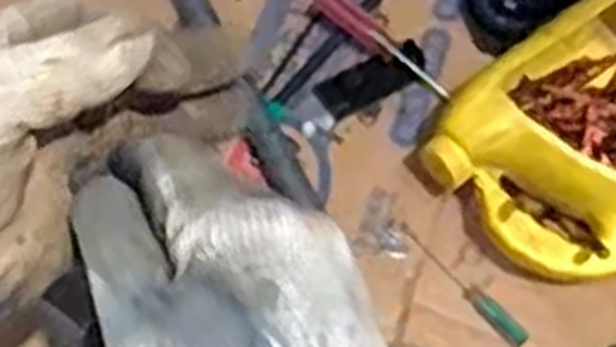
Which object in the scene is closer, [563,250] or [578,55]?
[563,250]

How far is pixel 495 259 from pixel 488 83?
142 millimetres

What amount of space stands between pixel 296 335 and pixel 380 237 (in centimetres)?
57.9

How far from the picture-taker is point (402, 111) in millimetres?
929

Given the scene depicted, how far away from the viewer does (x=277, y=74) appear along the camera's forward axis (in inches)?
36.75

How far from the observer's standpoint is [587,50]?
37.67 inches

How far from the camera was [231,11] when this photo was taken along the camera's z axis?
3.109 feet

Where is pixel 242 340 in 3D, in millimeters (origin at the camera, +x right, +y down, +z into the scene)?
(-18, 45, 301)

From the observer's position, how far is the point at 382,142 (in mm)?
917

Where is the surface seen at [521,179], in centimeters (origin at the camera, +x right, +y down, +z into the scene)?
(15.7, 0.3, 84.9)

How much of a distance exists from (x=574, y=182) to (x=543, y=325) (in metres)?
0.113

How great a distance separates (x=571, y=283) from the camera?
857 mm

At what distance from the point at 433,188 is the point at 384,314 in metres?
0.106

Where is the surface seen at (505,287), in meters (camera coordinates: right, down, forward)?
(0.149, 0.086, 0.876)

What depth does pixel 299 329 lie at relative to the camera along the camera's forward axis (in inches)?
12.05

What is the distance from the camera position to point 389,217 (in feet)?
2.920

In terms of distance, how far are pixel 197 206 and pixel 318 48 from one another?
0.639 m

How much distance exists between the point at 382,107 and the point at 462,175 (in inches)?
4.30

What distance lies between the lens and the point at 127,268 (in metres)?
0.328
